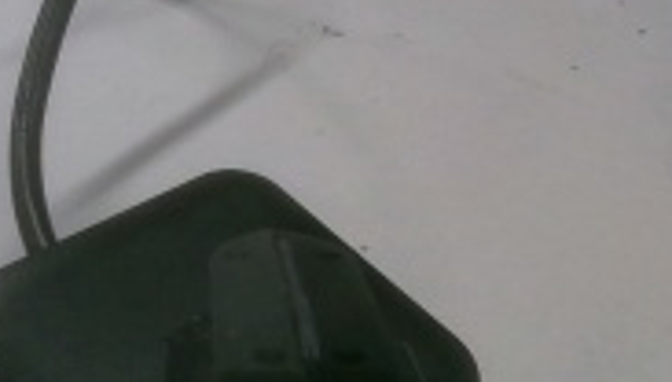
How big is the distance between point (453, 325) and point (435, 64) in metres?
0.118

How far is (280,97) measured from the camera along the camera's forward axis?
25.9 centimetres

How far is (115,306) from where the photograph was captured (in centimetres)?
11.1

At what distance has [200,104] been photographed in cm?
24.8

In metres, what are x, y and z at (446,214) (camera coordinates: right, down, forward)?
(0.030, 0.007, 0.233)

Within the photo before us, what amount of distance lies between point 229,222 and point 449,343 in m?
0.043

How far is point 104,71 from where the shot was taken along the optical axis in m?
0.251

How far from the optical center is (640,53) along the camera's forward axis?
323 mm

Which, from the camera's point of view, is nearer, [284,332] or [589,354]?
[284,332]

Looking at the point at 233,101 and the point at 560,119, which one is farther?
the point at 560,119

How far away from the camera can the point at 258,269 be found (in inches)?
3.73

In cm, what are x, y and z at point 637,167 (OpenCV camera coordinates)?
(9.2, -0.7, 26.8)

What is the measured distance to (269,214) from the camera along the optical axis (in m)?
0.126

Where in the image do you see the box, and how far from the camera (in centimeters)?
(82, 317), 10.8 centimeters

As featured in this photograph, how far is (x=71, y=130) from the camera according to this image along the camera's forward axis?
8.93 inches

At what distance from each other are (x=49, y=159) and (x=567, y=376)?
0.145 metres

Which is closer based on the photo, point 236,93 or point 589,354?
point 589,354
